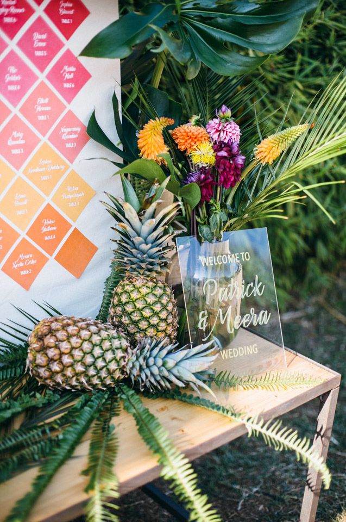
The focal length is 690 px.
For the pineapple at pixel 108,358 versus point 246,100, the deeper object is point 246,100.
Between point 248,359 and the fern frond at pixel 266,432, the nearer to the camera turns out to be the fern frond at pixel 266,432.
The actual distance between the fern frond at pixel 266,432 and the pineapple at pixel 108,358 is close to 0.272 m.
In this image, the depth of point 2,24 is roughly 1.114 m.
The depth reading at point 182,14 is 1.158 m.
